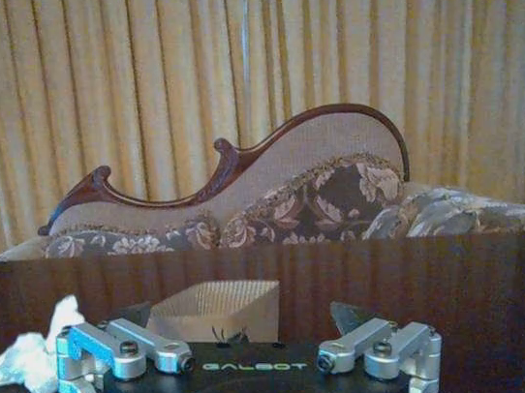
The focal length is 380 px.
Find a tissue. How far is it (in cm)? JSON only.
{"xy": [25, 359], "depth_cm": 24.7}
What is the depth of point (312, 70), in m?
2.113
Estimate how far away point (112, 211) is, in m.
1.706
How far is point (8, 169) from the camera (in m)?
2.289
